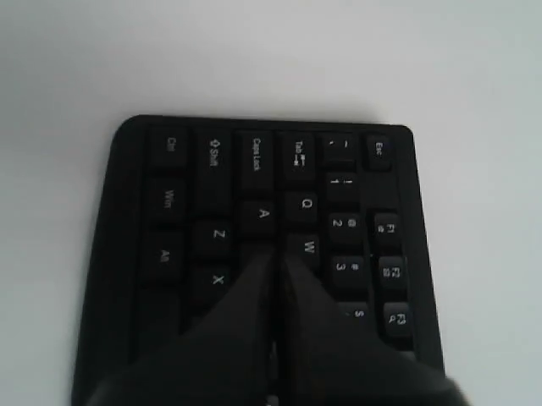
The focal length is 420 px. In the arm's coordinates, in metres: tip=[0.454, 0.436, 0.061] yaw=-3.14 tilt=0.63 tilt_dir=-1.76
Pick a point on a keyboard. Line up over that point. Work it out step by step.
Keyboard: pixel (201, 192)
Going straight down, the gripper lands at: (249, 300)
Offset right in the image ~ -0.024 m
Offset up in the image ~ 0.044 m
Image right, in the arm's axes = (cos(yaw), sin(yaw)) = (cos(-3.14), sin(-3.14)) = (-1.000, -0.002)
Image up, in the arm's axes = (-sin(yaw), cos(yaw)) = (0.002, -1.000)
Move = offset right * image right + offset up * image up = -0.024 * (-1.000, -0.002) + 0.044 * (0.002, -1.000) = (0.024, -0.044) m
Target = tip + move = (0.454, 0.436) + (0.024, -0.044) = (0.478, 0.392) m
Length of the move = sqrt(0.024**2 + (-0.044)**2) = 0.050 m
Already lined up (within 0.02 m)? 0.050 >= 0.02, so no
